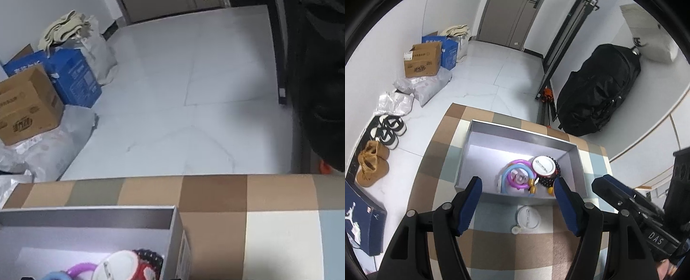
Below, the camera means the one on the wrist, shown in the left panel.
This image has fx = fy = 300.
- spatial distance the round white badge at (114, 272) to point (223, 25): 193.4 centimeters
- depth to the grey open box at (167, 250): 15.9 centimeters
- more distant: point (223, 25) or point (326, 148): point (223, 25)
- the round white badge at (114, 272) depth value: 19.5 centimeters
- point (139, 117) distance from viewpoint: 121.2 centimeters
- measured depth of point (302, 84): 41.9 centimeters
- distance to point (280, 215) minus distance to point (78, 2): -165.8 centimeters
